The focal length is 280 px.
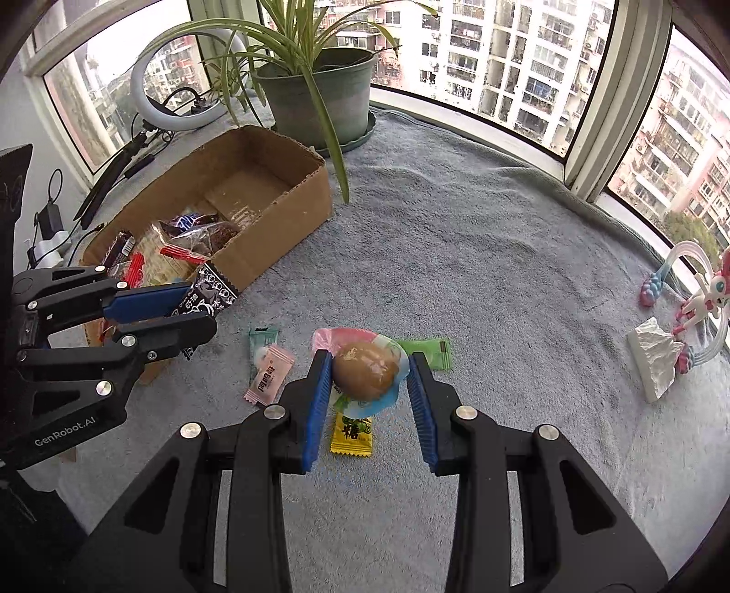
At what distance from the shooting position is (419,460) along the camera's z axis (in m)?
0.162

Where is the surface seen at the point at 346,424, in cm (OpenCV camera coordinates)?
(-1.4, 9.0, 17.0)

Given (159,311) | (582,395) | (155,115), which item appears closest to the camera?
(159,311)

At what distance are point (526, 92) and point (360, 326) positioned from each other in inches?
14.20

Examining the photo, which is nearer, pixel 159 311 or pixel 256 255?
pixel 159 311

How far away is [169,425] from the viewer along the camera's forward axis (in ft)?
0.558

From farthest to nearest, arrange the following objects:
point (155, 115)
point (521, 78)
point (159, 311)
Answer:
1. point (155, 115)
2. point (521, 78)
3. point (159, 311)

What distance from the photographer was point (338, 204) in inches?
10.96

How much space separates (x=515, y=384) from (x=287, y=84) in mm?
353

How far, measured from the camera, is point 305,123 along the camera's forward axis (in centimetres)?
28.3

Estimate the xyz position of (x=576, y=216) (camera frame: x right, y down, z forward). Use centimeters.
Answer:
(25.9, -8.8, 26.8)

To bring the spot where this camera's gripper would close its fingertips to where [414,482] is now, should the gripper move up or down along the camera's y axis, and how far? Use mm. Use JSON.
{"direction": "down", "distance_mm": 95}

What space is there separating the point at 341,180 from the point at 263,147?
111mm

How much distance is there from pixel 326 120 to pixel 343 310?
0.583 feet

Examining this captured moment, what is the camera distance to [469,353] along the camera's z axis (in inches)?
7.83

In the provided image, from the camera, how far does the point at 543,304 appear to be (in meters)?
0.215

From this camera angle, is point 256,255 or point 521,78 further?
point 521,78

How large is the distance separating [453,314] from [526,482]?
0.164 m

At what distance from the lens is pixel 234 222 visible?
26.4 cm

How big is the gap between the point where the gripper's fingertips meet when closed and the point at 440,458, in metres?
0.068

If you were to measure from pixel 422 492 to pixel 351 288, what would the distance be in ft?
0.550

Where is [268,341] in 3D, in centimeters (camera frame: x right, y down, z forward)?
(-7.5, 4.1, 20.1)

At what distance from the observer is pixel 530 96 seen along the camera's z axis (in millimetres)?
258

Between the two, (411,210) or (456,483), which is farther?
(411,210)

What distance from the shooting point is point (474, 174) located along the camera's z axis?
0.987 feet

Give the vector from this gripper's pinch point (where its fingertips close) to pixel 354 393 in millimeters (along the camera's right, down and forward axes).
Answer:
(-6, 6, -21)

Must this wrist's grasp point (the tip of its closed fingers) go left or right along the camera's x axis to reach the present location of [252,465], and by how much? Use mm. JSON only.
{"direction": "left", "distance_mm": 29}
